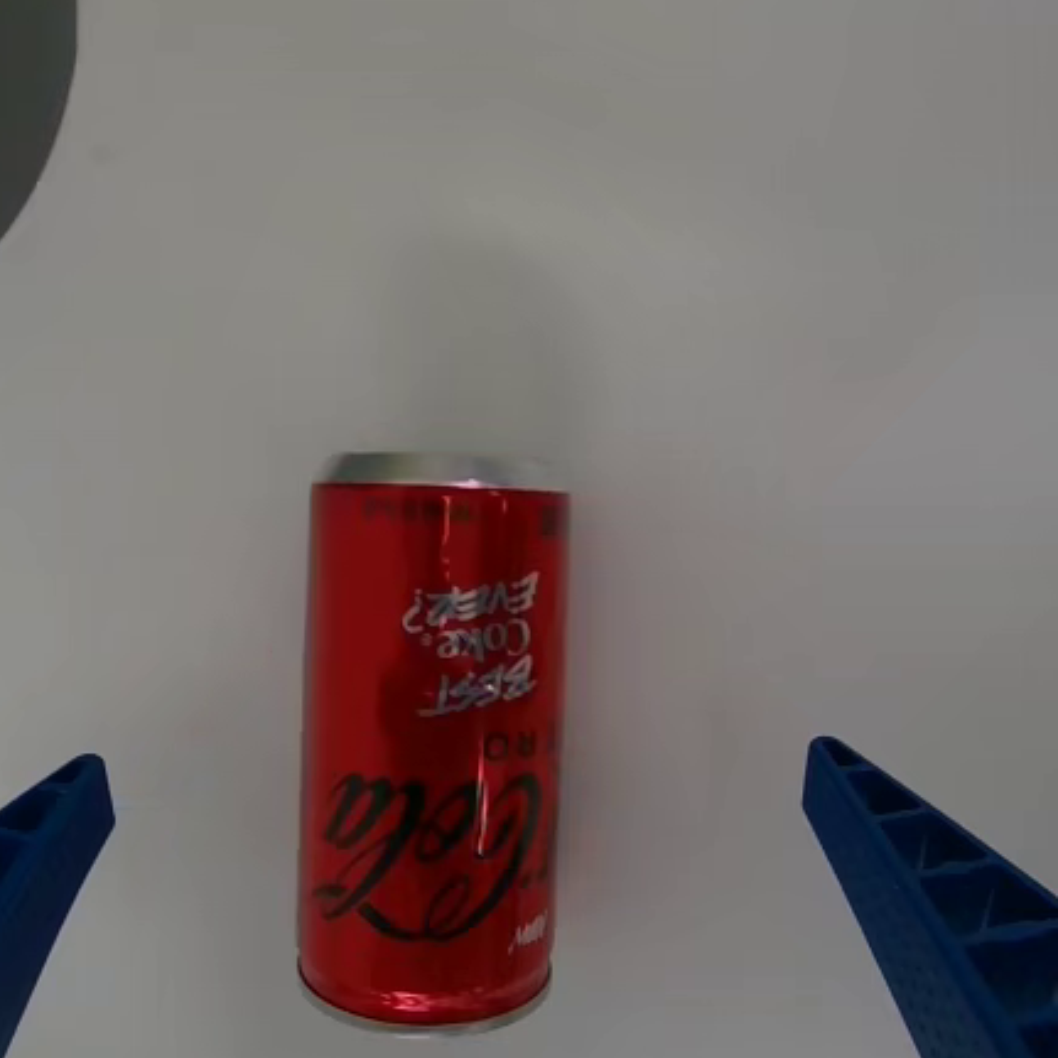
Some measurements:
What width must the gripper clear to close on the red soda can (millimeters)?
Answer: 48 millimetres
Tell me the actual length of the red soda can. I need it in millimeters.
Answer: 102 millimetres
